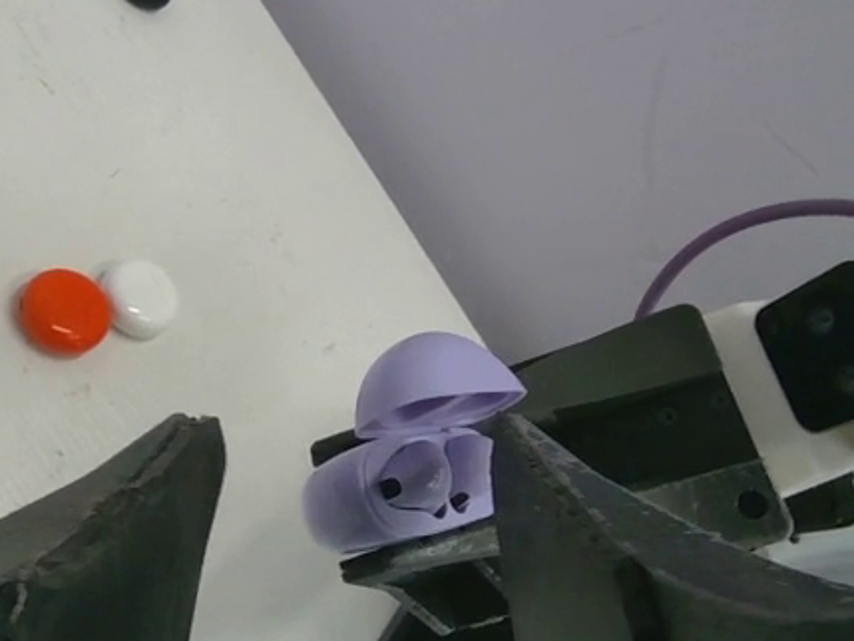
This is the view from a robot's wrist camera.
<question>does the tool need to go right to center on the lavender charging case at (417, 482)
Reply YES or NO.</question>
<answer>YES</answer>
